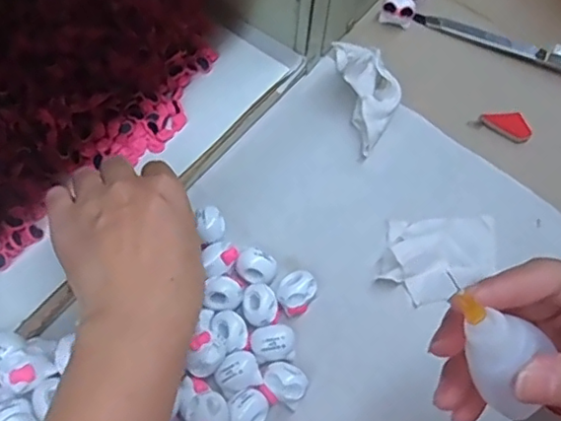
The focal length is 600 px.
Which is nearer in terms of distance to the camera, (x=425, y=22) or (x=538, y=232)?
(x=538, y=232)

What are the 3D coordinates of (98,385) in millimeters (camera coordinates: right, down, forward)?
(-72, 69, 231)

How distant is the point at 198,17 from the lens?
17.41 inches

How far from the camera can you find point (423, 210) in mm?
400

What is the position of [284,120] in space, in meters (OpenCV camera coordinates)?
(0.003, -0.064, 0.432)

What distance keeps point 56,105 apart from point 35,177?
0.047 metres

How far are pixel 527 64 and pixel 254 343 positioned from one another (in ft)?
0.995

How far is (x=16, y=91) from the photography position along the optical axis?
378mm

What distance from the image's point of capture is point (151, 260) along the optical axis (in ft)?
0.874

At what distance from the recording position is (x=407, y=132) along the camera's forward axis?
1.413 ft

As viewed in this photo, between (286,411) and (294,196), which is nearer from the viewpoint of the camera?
(286,411)

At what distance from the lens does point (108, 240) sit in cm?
27.5

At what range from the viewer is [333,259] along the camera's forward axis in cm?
38.4

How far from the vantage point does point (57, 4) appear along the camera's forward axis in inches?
15.83

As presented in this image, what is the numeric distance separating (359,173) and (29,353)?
23.6 cm

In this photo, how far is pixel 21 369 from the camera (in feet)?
0.978

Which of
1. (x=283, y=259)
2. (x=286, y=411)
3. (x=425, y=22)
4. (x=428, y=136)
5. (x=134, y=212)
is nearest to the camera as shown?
(x=134, y=212)

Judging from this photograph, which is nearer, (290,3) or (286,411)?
(286,411)

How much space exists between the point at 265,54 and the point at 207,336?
207 millimetres

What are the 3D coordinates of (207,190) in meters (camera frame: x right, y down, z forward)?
(-0.049, -0.013, 0.399)

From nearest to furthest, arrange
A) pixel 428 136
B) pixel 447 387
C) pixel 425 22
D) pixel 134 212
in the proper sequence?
1. pixel 447 387
2. pixel 134 212
3. pixel 428 136
4. pixel 425 22

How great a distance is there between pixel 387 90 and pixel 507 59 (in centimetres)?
10.9

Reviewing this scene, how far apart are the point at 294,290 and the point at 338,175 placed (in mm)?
98
